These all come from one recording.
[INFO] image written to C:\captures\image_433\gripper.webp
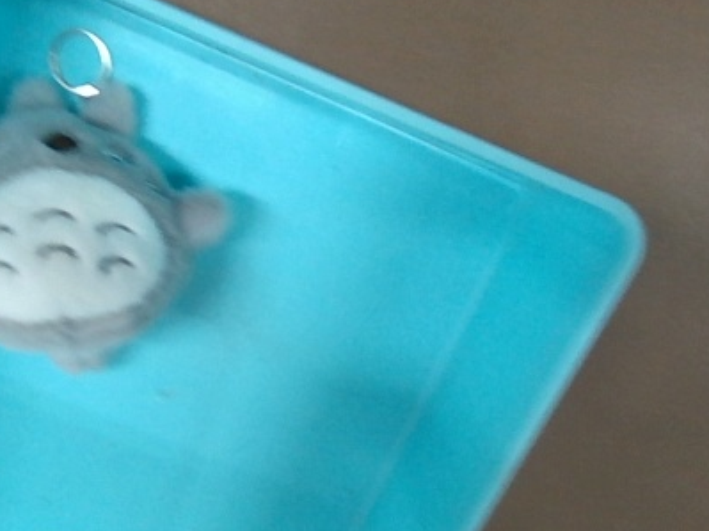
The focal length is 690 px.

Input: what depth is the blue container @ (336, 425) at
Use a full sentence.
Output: The z-distance from the camera to the blue container @ (336, 425) is 31.9 cm.
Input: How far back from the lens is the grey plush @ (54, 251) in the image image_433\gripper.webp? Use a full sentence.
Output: The grey plush @ (54, 251) in the image image_433\gripper.webp lies at roughly 23.1 cm from the camera.
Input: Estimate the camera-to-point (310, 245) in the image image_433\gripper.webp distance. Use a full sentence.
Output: Along the camera's viewing axis, point (310, 245) in the image image_433\gripper.webp is 29.9 cm out.
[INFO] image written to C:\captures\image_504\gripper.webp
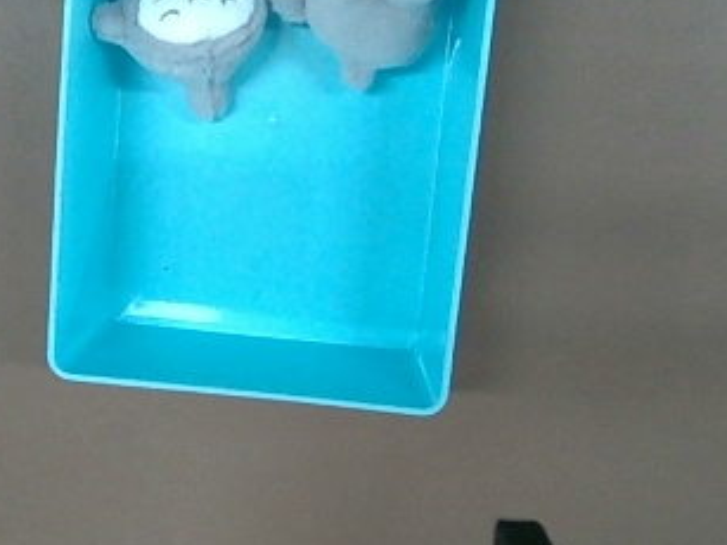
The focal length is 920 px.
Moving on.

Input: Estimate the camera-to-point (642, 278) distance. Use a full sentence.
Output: From the viewpoint of this photo, point (642, 278) is 65.2 cm away.
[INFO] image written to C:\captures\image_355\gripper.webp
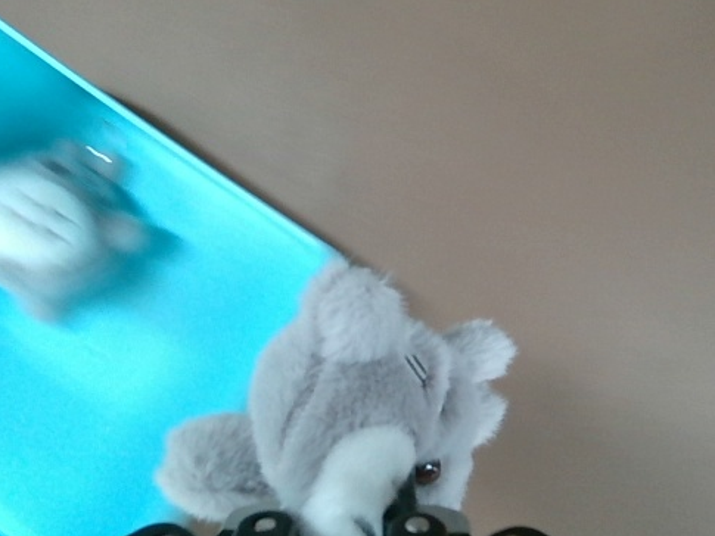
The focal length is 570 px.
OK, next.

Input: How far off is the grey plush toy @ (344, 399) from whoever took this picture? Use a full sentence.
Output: Measured from the camera, the grey plush toy @ (344, 399) is 13.7 cm away.
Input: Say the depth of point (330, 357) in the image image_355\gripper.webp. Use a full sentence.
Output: The z-distance from the camera to point (330, 357) in the image image_355\gripper.webp is 14.6 cm.
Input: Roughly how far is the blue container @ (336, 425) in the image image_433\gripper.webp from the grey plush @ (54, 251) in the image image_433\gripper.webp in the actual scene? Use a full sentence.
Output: A string stretched from the blue container @ (336, 425) in the image image_433\gripper.webp to the grey plush @ (54, 251) in the image image_433\gripper.webp would measure 15.1 cm.
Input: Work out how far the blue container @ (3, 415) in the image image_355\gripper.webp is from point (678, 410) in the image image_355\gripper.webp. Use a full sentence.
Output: The blue container @ (3, 415) in the image image_355\gripper.webp and point (678, 410) in the image image_355\gripper.webp are 46.3 cm apart.
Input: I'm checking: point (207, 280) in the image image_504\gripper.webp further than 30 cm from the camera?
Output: yep
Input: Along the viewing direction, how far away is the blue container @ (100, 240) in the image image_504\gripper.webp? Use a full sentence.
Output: Looking through the camera, the blue container @ (100, 240) in the image image_504\gripper.webp is about 60.8 cm away.
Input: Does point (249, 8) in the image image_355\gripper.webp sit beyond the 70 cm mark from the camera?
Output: nope
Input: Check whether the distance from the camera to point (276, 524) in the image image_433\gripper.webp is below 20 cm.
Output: nope
